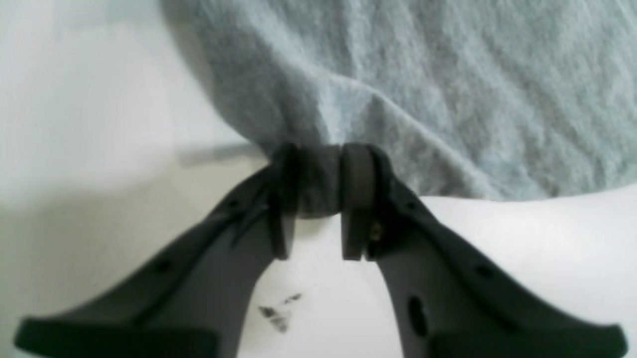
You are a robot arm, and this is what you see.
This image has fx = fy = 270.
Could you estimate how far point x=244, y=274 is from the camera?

0.080m

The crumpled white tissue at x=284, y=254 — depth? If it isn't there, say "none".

none

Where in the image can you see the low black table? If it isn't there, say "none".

none

